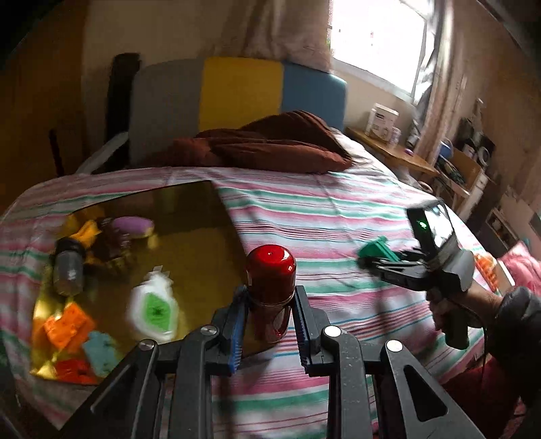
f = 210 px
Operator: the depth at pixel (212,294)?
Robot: About 23.4 centimetres
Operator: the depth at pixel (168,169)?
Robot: About 44.8 centimetres
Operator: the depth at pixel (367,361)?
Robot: About 6.1 centimetres
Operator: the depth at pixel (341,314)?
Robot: About 23.3 centimetres
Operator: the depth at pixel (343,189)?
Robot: About 49.4 centimetres
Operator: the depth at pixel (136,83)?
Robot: About 65.1 centimetres
